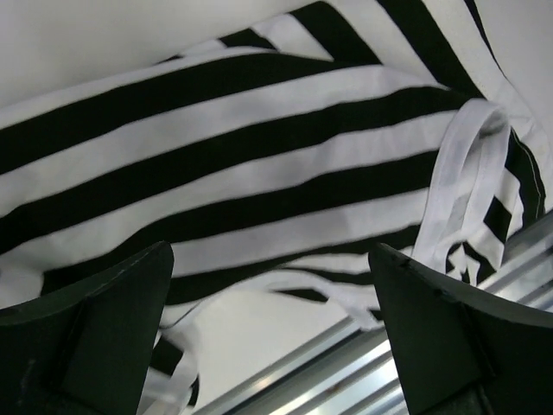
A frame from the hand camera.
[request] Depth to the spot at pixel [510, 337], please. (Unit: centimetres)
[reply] I'd say 6.4 cm.
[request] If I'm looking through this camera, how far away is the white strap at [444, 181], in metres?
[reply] Roughly 0.173 m from the viewpoint.
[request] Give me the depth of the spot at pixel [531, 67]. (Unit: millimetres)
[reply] Around 236 mm.
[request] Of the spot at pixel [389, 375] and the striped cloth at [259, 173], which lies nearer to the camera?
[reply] The striped cloth at [259, 173].
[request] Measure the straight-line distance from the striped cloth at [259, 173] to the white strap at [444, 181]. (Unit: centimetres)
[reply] About 9.7 cm, straight-line.
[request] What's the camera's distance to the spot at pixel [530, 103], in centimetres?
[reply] 24.3 cm.
